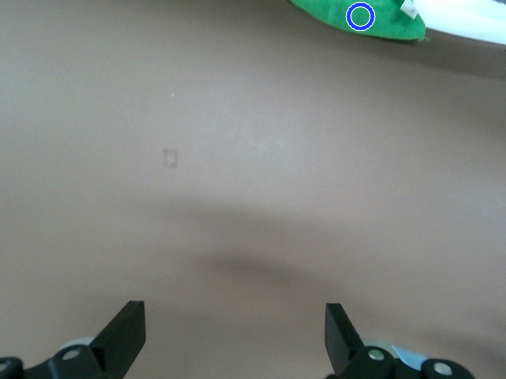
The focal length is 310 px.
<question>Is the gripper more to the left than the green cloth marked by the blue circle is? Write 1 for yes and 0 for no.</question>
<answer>1</answer>
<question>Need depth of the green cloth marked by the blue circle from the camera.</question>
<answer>0.425m</answer>
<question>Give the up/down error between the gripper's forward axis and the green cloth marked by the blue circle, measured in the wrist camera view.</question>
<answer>0.286m up</answer>
